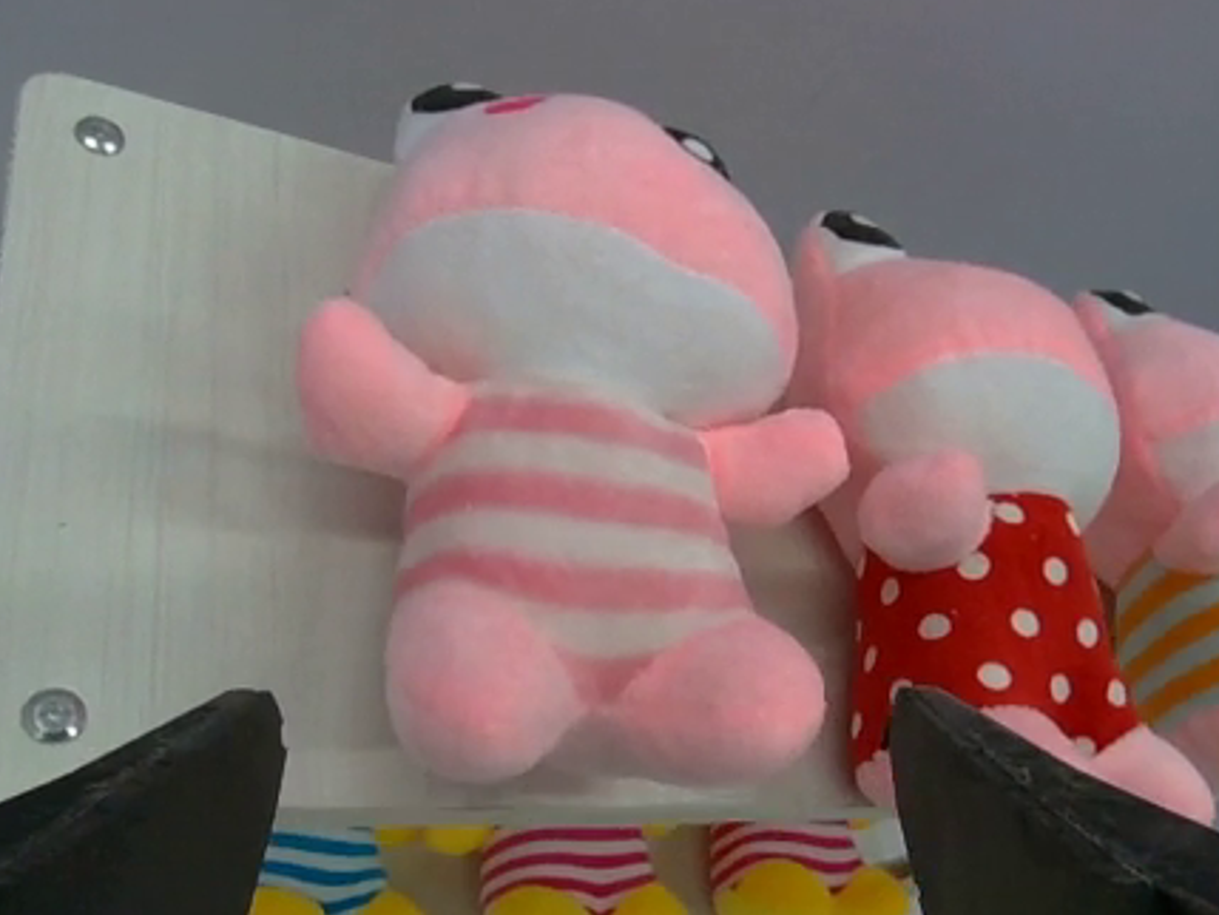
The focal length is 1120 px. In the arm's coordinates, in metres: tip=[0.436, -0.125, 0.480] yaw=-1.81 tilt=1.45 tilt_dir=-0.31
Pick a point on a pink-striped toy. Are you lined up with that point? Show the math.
Pink-striped toy: pixel (564, 430)
Spot straight below the gripper: (341, 904)
Gap right in the image ~ 0.020 m
Gap up in the image ~ 0.090 m
Image right, in the arm's axes = (cos(yaw), sin(yaw)) = (cos(-1.81), sin(-1.81)) = (-0.237, -0.972)
Image up, in the arm's axes = (-sin(yaw), cos(yaw)) = (0.972, -0.237)
Move = gap right * image right + gap up * image up = 0.020 * (-0.237, -0.972) + 0.090 * (0.972, -0.237) = (0.083, -0.041) m
New position = tip + move = (0.436, -0.125) + (0.083, -0.041) = (0.519, -0.166) m
Distance to move = sqrt(0.083**2 + (-0.041)**2) = 0.093 m
Lined up (within 0.02 m)? 0.093 >= 0.02, so no
